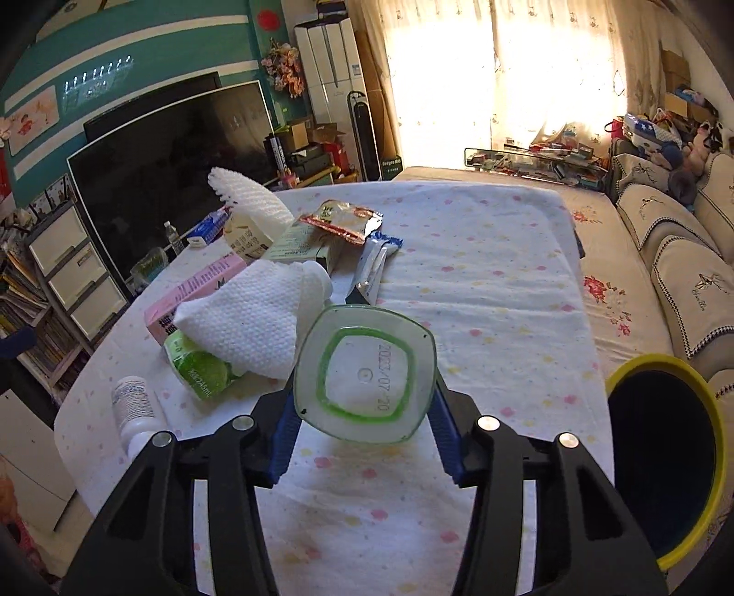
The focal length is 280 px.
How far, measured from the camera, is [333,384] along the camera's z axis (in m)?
0.088

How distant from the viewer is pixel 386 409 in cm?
8.5

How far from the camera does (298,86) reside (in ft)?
6.225

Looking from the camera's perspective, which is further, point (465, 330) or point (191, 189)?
point (191, 189)

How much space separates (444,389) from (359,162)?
8.393 ft

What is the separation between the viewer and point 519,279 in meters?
0.236

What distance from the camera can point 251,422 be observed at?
0.074 metres

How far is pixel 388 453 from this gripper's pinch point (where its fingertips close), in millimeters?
59

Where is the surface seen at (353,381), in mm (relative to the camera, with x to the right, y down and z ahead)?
(-3, 26, 87)

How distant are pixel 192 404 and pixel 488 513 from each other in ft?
0.766

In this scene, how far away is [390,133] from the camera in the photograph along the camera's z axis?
2445 millimetres

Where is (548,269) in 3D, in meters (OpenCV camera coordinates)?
(0.183, -0.030, 0.236)

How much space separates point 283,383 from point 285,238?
0.177 m

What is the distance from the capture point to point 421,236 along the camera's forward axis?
1.049ft

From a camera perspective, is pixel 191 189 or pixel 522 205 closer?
pixel 522 205

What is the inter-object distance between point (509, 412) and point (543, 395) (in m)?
0.028

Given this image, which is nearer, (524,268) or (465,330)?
(465,330)

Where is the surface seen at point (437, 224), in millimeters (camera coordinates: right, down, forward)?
(92, -94, 335)

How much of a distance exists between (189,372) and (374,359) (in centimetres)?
14.7

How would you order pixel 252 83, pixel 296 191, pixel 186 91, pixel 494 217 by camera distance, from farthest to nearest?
pixel 252 83, pixel 186 91, pixel 296 191, pixel 494 217

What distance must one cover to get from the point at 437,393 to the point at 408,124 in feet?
9.729

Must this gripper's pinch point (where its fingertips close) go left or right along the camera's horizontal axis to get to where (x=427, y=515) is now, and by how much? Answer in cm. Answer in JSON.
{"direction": "right", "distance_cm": 3.3}

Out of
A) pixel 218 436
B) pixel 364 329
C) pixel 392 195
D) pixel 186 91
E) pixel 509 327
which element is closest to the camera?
pixel 218 436

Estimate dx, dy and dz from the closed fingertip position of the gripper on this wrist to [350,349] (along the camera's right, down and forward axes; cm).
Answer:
(-0.6, -2.1, -3.8)

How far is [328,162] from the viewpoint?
2.101m

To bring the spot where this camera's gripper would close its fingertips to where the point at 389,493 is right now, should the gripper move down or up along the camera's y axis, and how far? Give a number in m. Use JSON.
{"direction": "down", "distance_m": 0.071}

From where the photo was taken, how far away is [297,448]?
15.9 cm
